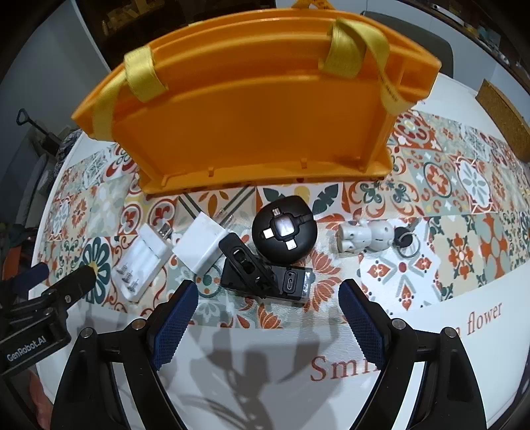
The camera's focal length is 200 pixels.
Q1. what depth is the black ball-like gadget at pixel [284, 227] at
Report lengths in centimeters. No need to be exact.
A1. Estimated at 16 centimeters.

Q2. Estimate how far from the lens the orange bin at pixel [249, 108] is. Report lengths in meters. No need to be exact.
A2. The camera is 0.13 meters from the orange bin at pixel [249, 108].

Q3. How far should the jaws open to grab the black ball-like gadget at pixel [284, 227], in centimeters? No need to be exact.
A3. The black ball-like gadget at pixel [284, 227]: about 5 centimeters.

